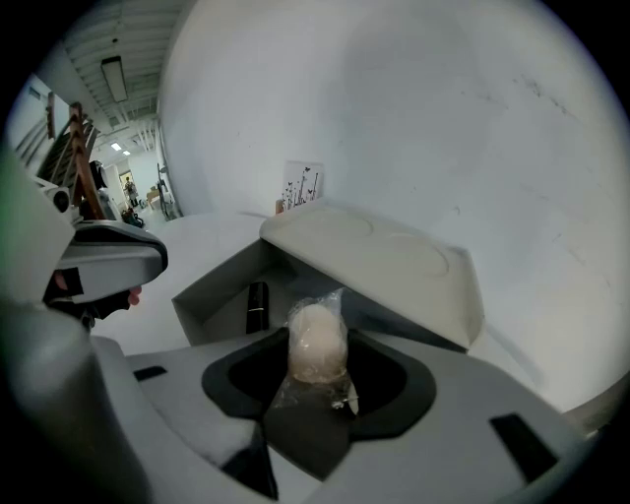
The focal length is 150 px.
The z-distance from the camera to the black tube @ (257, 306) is fifteen centimetres.
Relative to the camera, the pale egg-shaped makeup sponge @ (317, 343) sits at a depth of nine centimetres.
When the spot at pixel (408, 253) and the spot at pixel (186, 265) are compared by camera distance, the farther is the spot at pixel (186, 265).
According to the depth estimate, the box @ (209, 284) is fourteen centimetres from the camera.
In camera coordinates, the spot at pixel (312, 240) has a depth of seventeen centimetres.
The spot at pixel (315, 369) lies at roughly eight centimetres from the camera.
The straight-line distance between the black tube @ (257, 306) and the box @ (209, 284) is six centimetres.
